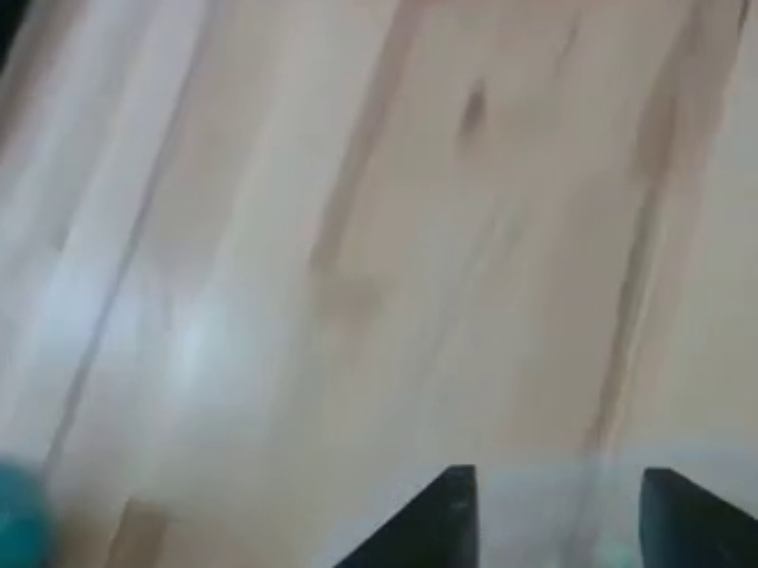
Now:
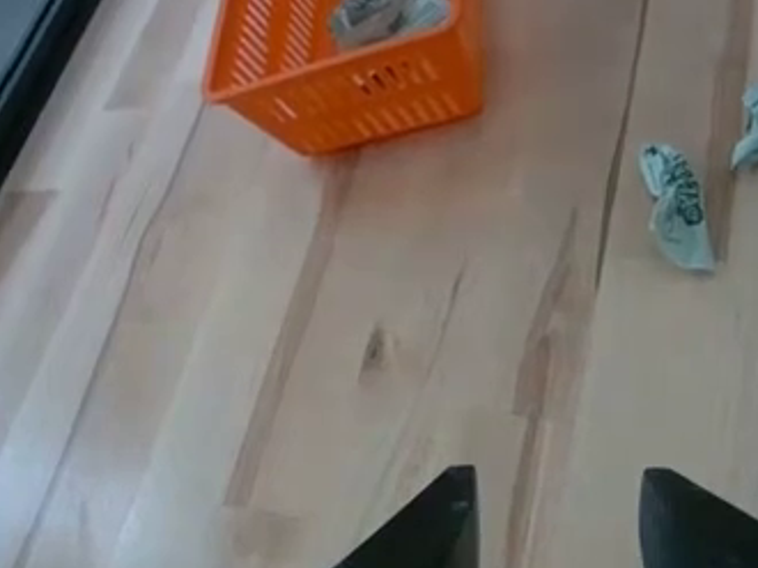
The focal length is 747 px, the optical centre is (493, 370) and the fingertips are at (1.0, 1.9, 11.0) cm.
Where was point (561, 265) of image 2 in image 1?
[699, 7]
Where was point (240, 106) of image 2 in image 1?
out of view
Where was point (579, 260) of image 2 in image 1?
out of view
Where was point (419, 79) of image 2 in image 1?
out of view
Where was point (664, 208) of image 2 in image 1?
out of view
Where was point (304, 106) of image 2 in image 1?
out of view
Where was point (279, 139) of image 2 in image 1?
out of view
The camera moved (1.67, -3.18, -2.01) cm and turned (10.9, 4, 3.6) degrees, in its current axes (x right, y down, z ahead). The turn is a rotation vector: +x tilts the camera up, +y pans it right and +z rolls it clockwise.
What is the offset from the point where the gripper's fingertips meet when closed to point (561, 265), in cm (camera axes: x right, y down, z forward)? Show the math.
Same point in image 1: (699, 7)
Lens distortion: small
Corrected for the turn = (699, 7) rotated by (-10.9, -4, -3.6) degrees = (615, 164)
Shift in y = 164 - 265 = -101 px
Pixels from centre = 164 - 370 = -206 px
Depth = (focal length × move down - pixels from centre × move ahead) / shift = (747 × (-3.18) - (-206) × (-2.01)) / (-101) = (-2375.46 - 414.06) / (-101) = -2789.52 / (-101) = 27.6 cm
Right of the camera = (x - centre x) × depth / focal length = (561 - 493) × 27.6 / 747 = 2.5 cm
Down from the camera = (y - centre y) × depth / focal length = (265 - 370) × 27.6 / 747 = -3.9 cm
Offset = (right, down, depth) - fingertips = (2.5, -3.9, 27.6) - (1.0, 1.9, 11.0) = (1.5, -5.8, 16.6) cm
Is that point where the fingertips would close? no
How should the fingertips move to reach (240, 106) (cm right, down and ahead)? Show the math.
Same point in image 1: out of view, so can't triangulate
Depth by eye ≈ 29.8 cm
Right of the camera = (x - centre x) × depth / focal length = (240 - 493) × 29.8 / 747 = -10.1 cm
Down from the camera = (y - centre y) × depth / focal length = (106 - 370) × 29.8 / 747 = -10.5 cm
Offset = (right, down, depth) - fingertips = (-10.1, -10.5, 29.8) - (1.0, 1.9, 11.0) = (-11.1, -12.4, 18.8) cm
Is that point where the fingertips would close? no
